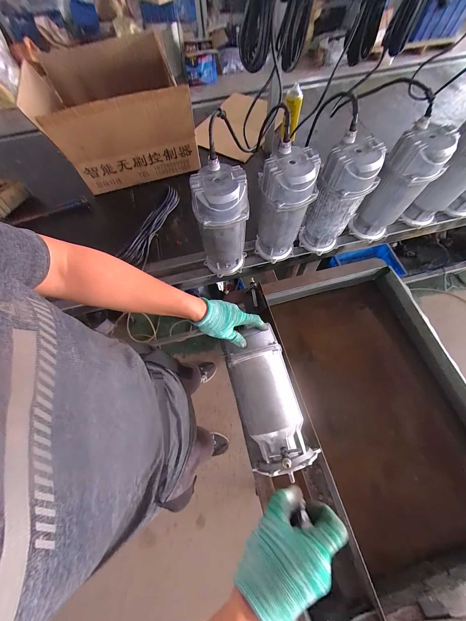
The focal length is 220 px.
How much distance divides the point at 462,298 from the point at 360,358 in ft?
4.601

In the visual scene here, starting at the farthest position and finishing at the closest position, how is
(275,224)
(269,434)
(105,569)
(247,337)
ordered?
(105,569) → (275,224) → (247,337) → (269,434)

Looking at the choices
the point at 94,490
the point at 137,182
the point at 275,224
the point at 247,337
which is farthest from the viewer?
the point at 137,182

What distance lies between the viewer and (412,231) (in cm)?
80.9

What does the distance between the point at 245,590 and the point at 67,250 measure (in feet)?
1.613

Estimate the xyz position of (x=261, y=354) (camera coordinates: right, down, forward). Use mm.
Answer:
(63, 96, 483)

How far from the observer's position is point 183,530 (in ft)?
3.721

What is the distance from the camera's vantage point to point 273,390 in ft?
1.508

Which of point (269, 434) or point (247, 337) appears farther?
point (247, 337)

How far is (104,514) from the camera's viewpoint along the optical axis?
22.4 centimetres

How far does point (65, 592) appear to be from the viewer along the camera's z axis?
0.173 metres

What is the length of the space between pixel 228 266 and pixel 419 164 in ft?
1.743

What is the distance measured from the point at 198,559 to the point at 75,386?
1389mm

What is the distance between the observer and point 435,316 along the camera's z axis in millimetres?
1612

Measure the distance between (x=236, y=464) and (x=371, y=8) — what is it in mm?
1712

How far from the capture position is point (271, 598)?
0.228 m

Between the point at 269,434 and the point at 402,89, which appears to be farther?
the point at 402,89

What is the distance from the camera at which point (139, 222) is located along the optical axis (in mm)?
955

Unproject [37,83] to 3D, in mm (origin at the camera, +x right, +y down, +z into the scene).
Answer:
(-682, -792, 776)

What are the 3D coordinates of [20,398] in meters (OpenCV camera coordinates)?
(-0.171, 0.071, 0.180)

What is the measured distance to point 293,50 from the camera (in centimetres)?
57.1

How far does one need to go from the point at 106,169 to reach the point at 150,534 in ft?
5.589

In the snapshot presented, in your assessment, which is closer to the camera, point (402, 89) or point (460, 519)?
point (460, 519)
